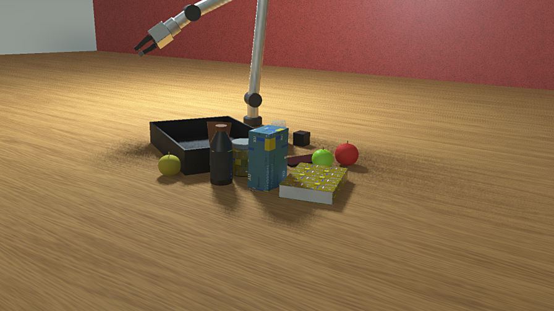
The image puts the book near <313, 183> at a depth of 114.8 centimetres.
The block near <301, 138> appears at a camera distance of 161.0 centimetres.
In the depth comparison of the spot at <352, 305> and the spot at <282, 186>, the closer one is the spot at <352, 305>.
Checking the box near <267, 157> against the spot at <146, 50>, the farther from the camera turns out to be the spot at <146, 50>.
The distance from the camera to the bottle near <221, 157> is 119.2 centimetres.
